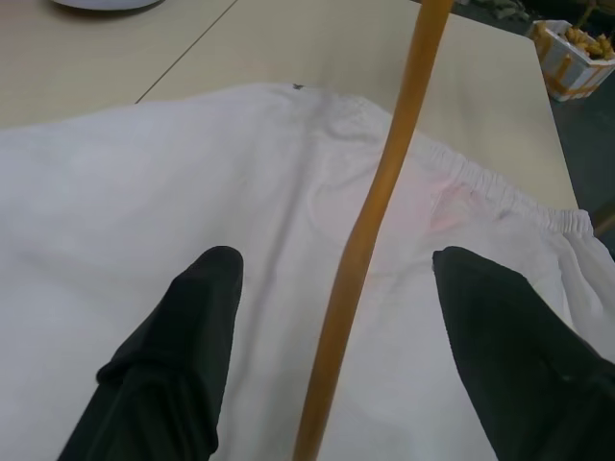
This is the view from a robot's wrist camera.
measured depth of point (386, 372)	19.3 cm.
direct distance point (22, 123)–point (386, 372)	29.4 cm.
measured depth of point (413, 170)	28.9 cm.
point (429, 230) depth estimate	25.7 cm.
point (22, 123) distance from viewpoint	26.4 cm.
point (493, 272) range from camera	8.2 cm.
